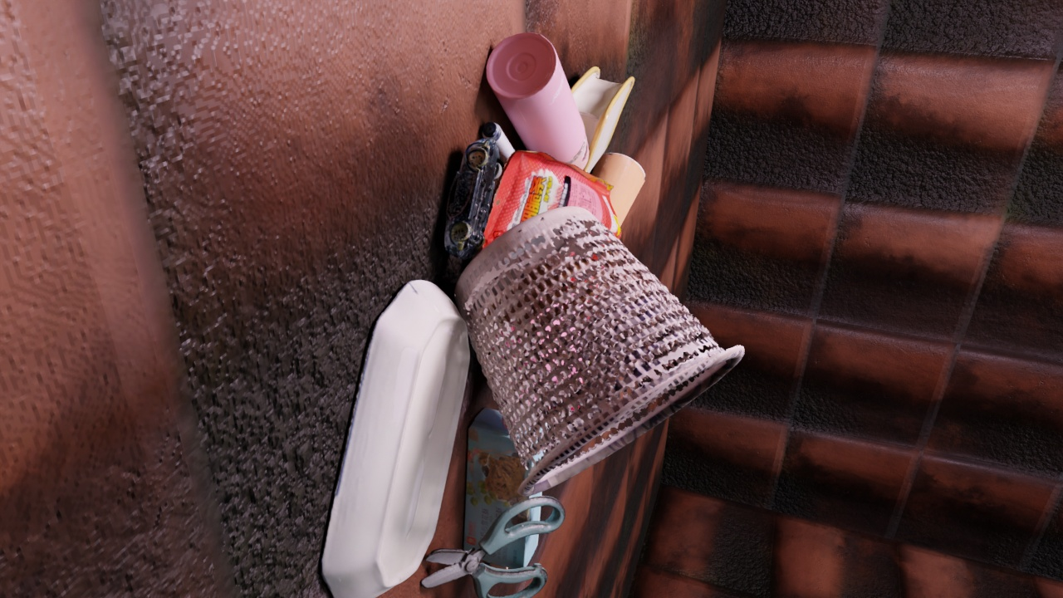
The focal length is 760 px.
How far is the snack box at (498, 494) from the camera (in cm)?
83.8
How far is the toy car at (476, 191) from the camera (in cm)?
65.0
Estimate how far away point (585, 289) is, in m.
1.056
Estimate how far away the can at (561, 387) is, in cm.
104.8
